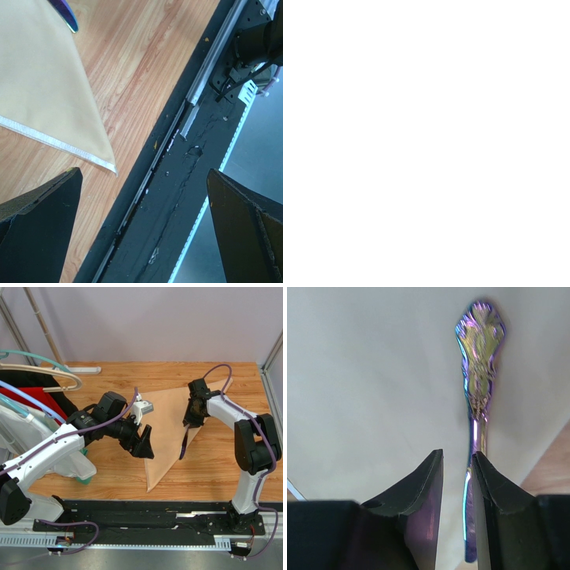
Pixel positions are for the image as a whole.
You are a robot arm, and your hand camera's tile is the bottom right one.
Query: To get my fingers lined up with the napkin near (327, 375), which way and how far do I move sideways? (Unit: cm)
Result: 8.9 cm to the left
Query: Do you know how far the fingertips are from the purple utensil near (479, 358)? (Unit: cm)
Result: approx. 5.8 cm
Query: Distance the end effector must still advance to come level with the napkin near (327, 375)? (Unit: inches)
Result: approx. 2.2 in
